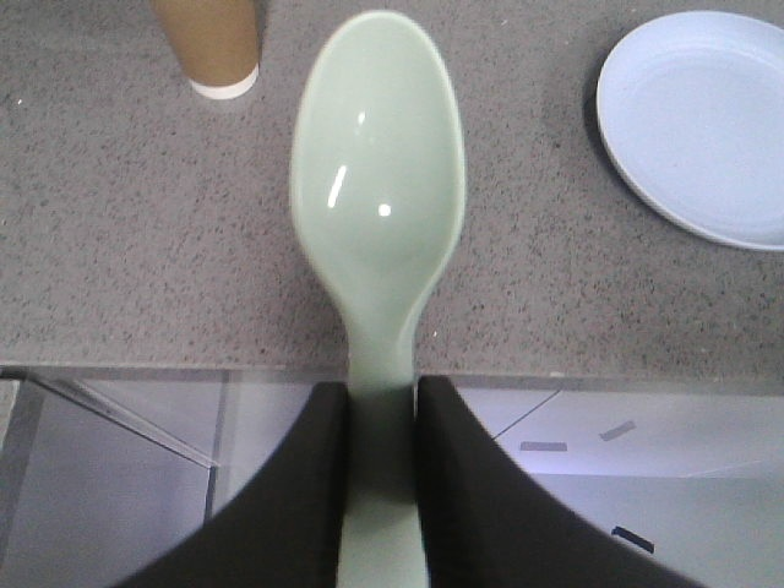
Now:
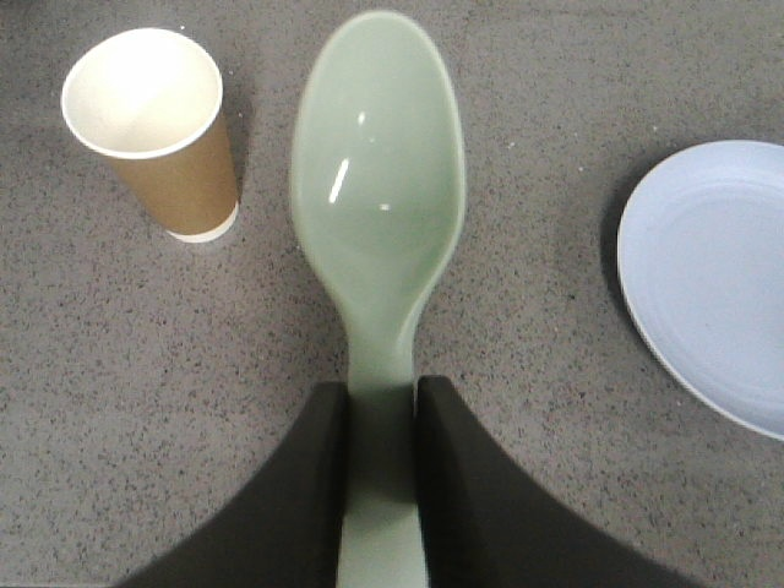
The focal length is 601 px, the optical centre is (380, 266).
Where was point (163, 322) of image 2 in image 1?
[194, 162]
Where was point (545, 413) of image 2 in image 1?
[531, 235]
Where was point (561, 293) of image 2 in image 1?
[547, 142]
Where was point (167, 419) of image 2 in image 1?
[199, 237]
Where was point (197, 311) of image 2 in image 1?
[224, 154]
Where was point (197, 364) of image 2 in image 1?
[225, 195]
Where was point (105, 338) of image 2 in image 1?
[143, 173]
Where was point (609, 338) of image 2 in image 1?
[589, 178]
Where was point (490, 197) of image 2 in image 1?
[485, 65]
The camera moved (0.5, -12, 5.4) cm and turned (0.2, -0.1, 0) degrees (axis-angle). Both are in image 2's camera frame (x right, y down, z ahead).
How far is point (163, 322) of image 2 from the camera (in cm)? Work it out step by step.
Match in image 1: (194, 162)
Lens distortion: small
Without the rotation = (194, 162) rotated by (-0.2, 0.1, 0) degrees = (195, 164)
Shift in y = 164 - 322 = -158 px
Pixels from centre = 164 - 266 = -102 px
Depth = (focal length * move down - pixels from centre * move ahead) / shift = (601 * (-12) - (-102) * 5.4) / (-158) = (-7212 - (-550.8)) / (-158) = -6661.2 / (-158) = 42.2 cm
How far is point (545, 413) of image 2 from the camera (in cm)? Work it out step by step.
Match in image 1: (531, 235)
Lens distortion: small
Without the rotation = (531, 235) rotated by (-0.2, 0.1, 0) degrees = (532, 237)
Shift in y = 237 - 413 = -176 px
Pixels from centre = 237 - 266 = -29 px
Depth = (focal length * move down - pixels from centre * move ahead) / shift = (601 * (-12) - (-29) * 5.4) / (-176) = (-7212 - (-156.6)) / (-176) = -7055.4 / (-176) = 40.1 cm
